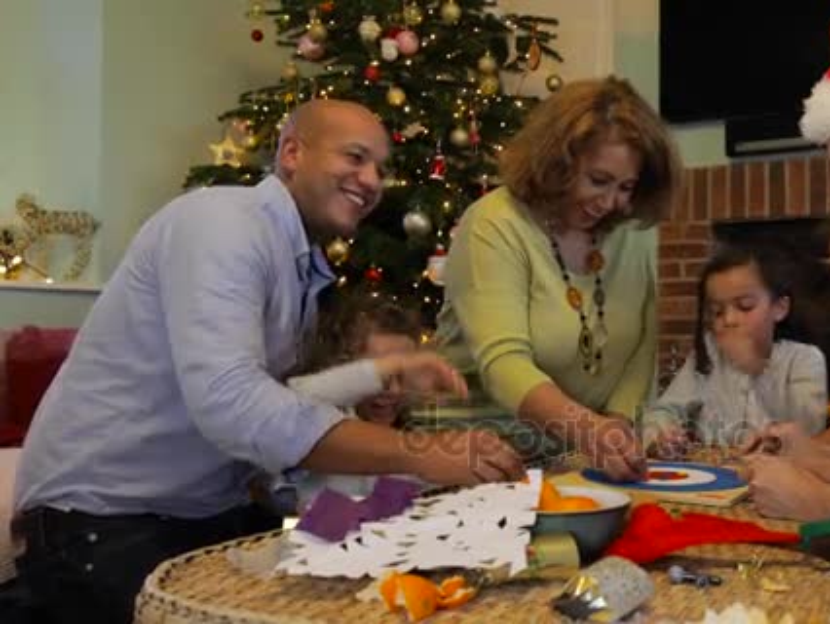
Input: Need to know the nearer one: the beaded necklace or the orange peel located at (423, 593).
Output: the orange peel
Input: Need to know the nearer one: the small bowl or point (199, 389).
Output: the small bowl
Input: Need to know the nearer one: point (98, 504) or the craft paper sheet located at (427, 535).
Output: the craft paper sheet located at (427, 535)
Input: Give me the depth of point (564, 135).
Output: 2.89 m
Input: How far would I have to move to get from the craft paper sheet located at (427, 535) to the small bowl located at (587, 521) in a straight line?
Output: 0.20 m
